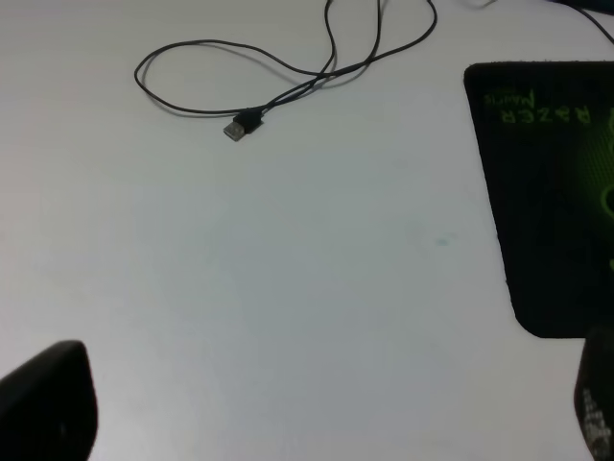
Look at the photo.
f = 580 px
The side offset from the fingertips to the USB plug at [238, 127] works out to 2.3 inches left.
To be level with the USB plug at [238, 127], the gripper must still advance 13.8 inches.
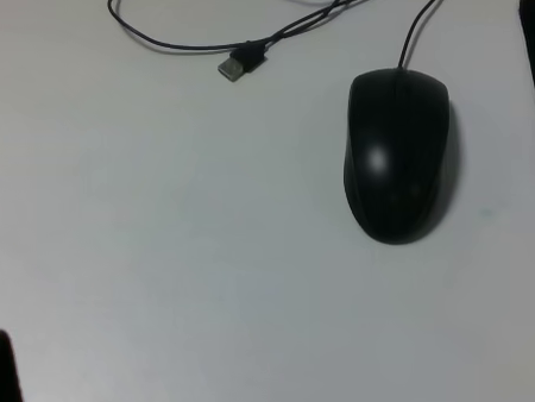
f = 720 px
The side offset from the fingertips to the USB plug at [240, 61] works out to 1.3 inches left.
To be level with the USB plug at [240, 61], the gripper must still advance 14.0 inches.
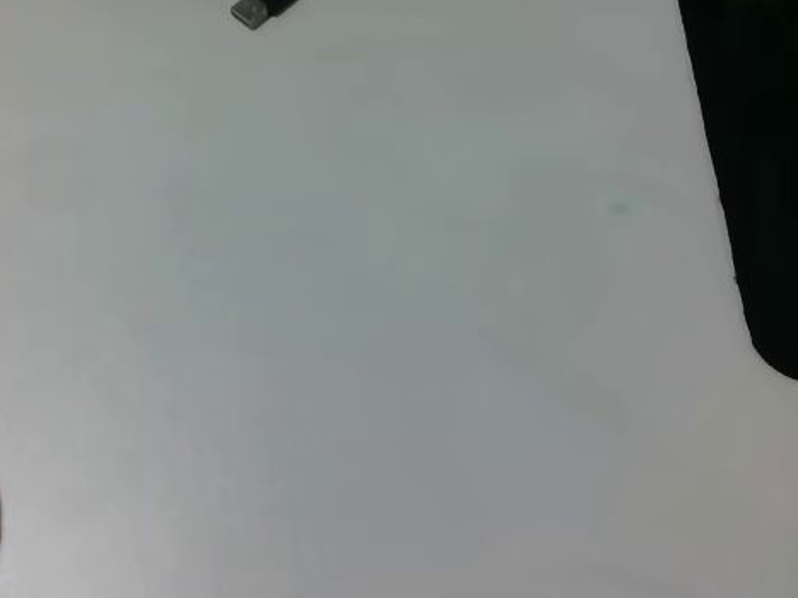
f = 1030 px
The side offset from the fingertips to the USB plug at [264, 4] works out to 2.0 inches left.
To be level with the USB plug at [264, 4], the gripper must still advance 13.8 inches.
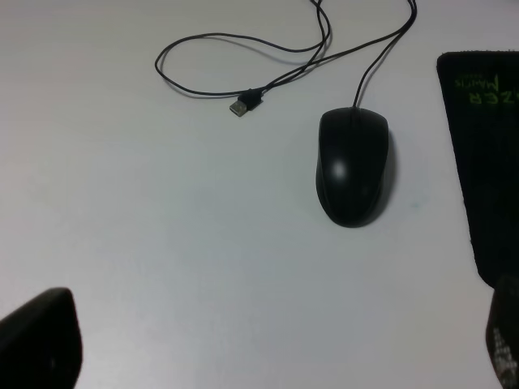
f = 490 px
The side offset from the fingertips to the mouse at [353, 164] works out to 2.6 inches right.
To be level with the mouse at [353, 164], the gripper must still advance 9.9 inches.
